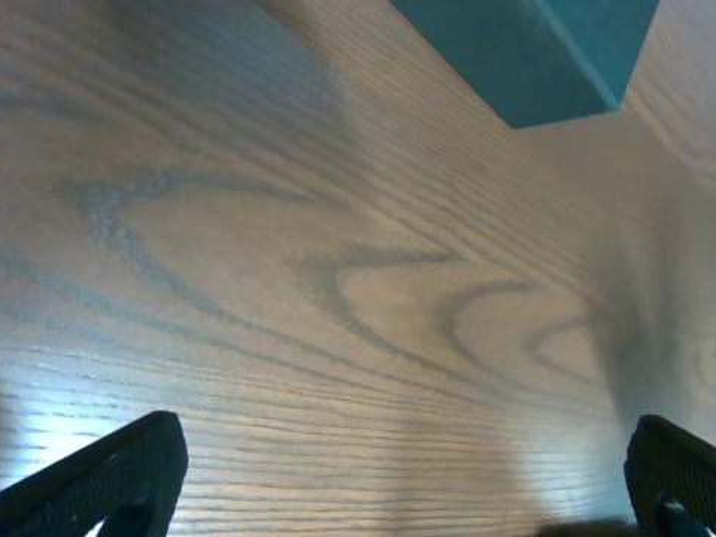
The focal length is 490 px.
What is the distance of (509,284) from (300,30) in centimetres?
21.7

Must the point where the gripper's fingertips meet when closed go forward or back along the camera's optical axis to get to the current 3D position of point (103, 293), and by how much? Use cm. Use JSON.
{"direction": "forward", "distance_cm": 12.0}

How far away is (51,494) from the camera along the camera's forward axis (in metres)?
0.066

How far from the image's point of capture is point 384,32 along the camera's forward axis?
0.902 feet

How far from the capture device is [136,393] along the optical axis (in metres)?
0.225

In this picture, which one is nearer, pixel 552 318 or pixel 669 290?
pixel 552 318

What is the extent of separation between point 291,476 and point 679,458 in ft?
0.753

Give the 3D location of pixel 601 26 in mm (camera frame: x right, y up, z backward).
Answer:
(133, 132, -251)

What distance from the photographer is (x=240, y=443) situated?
25.3 cm

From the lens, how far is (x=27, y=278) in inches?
7.92

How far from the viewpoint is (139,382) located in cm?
22.5

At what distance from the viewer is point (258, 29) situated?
0.239m

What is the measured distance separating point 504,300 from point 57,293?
0.884 ft

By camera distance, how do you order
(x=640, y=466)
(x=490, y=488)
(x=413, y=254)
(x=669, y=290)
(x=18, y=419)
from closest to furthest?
1. (x=640, y=466)
2. (x=18, y=419)
3. (x=413, y=254)
4. (x=490, y=488)
5. (x=669, y=290)

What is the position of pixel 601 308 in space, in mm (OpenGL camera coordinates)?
(219, -36, -416)

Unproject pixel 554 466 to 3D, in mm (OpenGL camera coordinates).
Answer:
(168, -169, -398)

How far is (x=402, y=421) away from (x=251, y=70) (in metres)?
0.219

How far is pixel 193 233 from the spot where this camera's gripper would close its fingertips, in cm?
16.8

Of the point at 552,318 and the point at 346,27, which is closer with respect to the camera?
the point at 346,27

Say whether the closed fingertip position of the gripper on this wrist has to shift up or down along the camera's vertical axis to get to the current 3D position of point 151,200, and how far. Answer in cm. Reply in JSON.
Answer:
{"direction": "up", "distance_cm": 6.4}

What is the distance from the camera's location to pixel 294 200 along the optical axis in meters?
0.256

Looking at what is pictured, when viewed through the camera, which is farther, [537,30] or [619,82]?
[619,82]

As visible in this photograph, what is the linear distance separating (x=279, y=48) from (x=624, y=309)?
0.379 meters

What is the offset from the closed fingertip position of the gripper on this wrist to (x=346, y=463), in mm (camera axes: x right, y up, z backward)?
(-14, -81, -192)

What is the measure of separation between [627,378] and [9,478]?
471 millimetres

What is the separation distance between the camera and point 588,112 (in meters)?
0.281

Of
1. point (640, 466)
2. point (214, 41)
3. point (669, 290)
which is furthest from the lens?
point (669, 290)
